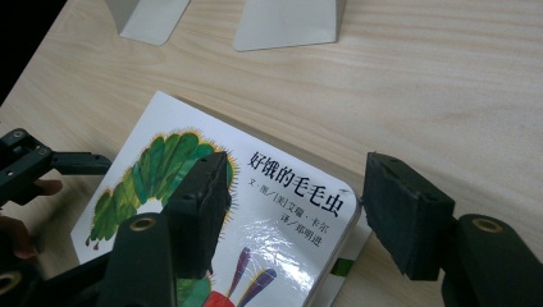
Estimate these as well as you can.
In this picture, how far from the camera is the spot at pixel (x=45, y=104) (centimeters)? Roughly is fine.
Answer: 34 cm.
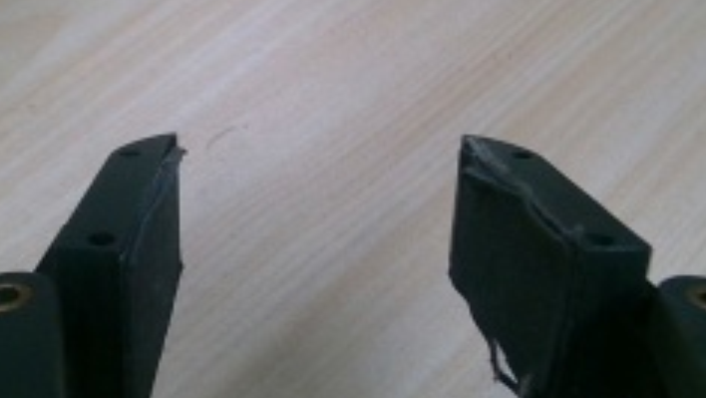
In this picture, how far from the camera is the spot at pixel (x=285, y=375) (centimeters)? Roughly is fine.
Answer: 13 cm.
